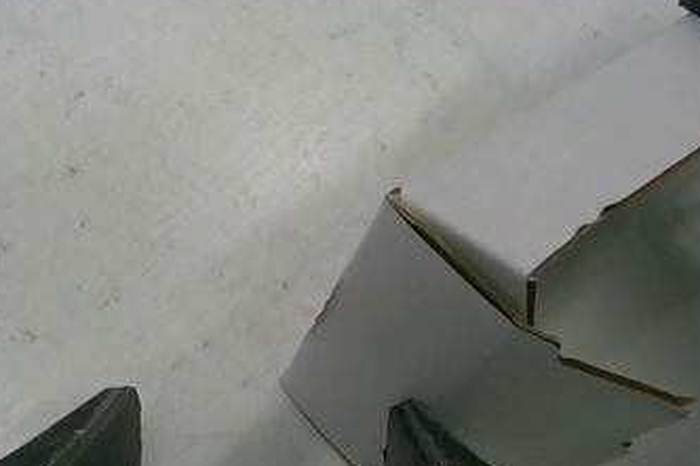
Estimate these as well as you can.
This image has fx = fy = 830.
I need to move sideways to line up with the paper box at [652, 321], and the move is 10.0 centimetres to the right.
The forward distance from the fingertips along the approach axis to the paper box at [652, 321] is 5.8 centimetres.
